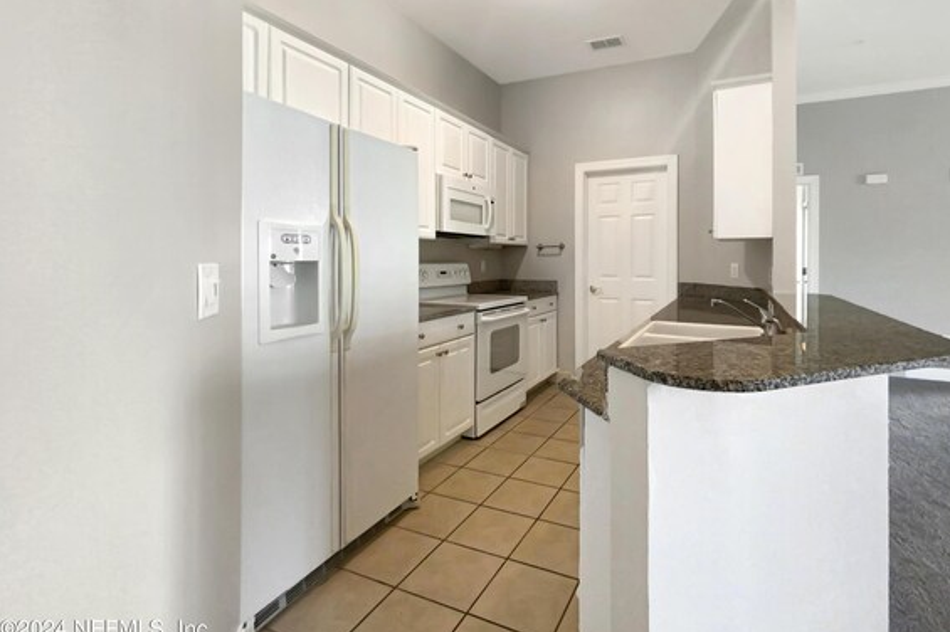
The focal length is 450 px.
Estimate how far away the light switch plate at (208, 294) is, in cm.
110.9
